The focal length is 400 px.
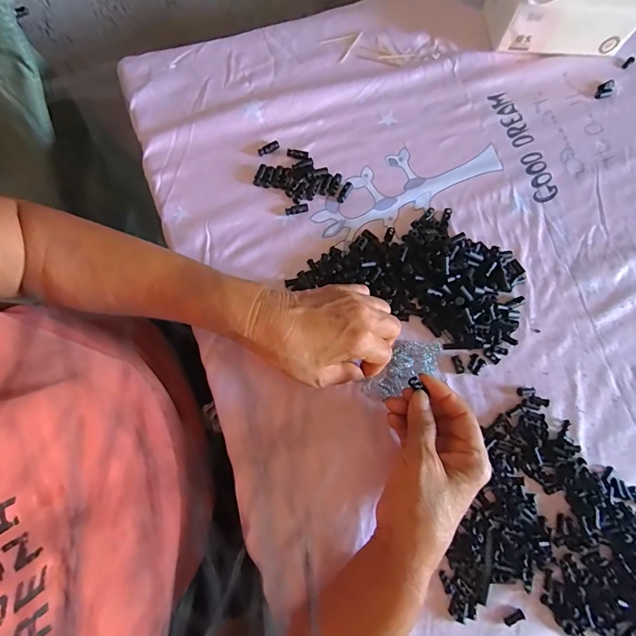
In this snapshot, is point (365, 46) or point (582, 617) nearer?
point (582, 617)

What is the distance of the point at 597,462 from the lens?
369 millimetres

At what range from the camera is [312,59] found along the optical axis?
1.626 feet

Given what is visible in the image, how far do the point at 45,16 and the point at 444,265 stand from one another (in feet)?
2.493

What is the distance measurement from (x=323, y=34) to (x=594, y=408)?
0.530 metres

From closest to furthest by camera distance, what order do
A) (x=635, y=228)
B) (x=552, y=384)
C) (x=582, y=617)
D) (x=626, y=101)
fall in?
(x=582, y=617)
(x=552, y=384)
(x=635, y=228)
(x=626, y=101)

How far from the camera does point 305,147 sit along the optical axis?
459mm

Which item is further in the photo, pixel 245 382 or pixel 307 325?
pixel 245 382

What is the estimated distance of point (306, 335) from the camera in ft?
1.014

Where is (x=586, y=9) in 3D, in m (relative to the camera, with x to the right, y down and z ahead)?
(0.310, -0.355, 0.463)

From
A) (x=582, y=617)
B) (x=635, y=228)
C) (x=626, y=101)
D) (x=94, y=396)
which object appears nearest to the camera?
(x=94, y=396)

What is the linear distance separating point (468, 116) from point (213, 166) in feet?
1.012

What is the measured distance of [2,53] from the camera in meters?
0.422

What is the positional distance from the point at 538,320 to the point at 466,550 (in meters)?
0.229

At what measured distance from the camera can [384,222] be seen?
0.440 m

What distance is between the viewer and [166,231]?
0.425m

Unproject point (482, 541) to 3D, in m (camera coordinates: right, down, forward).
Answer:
(0.139, 0.188, 0.340)

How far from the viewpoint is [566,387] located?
391 millimetres

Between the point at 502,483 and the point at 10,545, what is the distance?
1.162 feet

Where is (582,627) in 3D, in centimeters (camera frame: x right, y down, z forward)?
(21.2, 24.8, 32.2)

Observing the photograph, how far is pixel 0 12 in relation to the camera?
39.2cm

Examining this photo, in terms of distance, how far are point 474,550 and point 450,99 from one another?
486 mm
